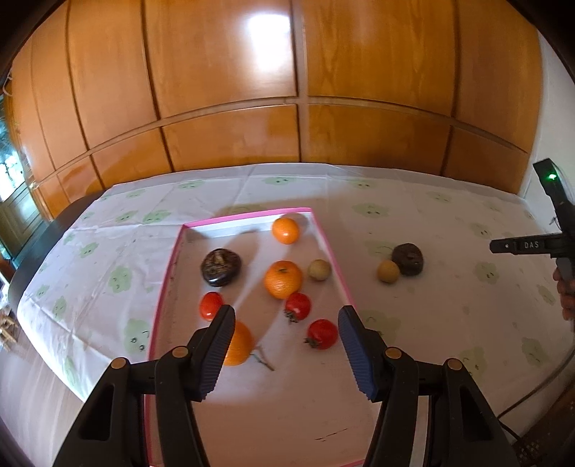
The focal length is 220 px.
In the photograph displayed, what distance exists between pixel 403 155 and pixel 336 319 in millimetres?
461

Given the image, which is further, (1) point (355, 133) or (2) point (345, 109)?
(1) point (355, 133)

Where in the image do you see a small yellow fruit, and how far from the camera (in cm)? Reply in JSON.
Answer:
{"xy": [388, 271], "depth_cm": 23.0}

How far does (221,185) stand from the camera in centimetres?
43.1

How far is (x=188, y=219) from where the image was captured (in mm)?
351

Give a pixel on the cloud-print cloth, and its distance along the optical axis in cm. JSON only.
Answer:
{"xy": [449, 230], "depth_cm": 30.5}

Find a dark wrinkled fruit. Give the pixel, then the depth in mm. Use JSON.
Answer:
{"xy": [220, 267], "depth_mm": 232}

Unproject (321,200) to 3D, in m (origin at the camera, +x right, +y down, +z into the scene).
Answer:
(0.062, -0.086, 0.371)

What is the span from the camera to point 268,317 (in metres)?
0.213

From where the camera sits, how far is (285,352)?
18.6cm

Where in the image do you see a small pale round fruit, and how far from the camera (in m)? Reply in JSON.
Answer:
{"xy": [319, 269], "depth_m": 0.231}

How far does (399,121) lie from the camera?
400 mm

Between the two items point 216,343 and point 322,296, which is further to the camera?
point 322,296

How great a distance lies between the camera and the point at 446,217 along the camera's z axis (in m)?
0.328

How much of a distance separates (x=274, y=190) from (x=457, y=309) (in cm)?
35.2

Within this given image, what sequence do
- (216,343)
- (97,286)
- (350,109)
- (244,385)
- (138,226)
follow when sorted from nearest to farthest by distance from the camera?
(216,343) → (244,385) → (97,286) → (138,226) → (350,109)

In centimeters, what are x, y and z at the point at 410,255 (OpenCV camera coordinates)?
(15.2, 0.6, 23.9)

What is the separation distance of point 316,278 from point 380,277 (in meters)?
0.076

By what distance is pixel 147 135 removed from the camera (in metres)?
0.475

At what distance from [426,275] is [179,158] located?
0.626 meters

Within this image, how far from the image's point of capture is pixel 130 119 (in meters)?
0.433
